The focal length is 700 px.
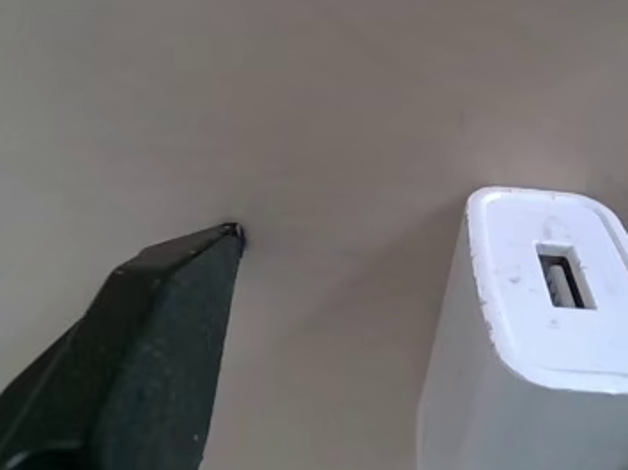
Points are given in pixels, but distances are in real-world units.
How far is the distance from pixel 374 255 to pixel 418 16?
0.038 metres

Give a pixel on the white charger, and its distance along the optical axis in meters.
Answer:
(554,389), 0.073 meters

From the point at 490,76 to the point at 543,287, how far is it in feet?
0.093

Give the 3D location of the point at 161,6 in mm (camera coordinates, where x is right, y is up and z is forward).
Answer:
(-19, 29, 90)

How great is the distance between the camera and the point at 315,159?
99 millimetres

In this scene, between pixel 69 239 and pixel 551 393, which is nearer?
pixel 551 393

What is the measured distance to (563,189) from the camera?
3.89 inches

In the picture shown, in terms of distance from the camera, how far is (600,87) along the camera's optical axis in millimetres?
89

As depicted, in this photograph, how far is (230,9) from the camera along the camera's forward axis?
89 millimetres

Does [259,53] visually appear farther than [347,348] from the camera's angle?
No

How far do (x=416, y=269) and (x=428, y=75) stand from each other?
0.032m

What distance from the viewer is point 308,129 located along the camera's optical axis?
97mm

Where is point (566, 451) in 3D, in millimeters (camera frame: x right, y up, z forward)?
(29, -25, 78)

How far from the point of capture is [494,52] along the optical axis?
0.088 m

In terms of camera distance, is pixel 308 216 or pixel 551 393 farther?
pixel 308 216

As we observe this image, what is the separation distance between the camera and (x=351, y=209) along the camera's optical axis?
10.3cm

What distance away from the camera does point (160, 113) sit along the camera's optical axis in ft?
0.321
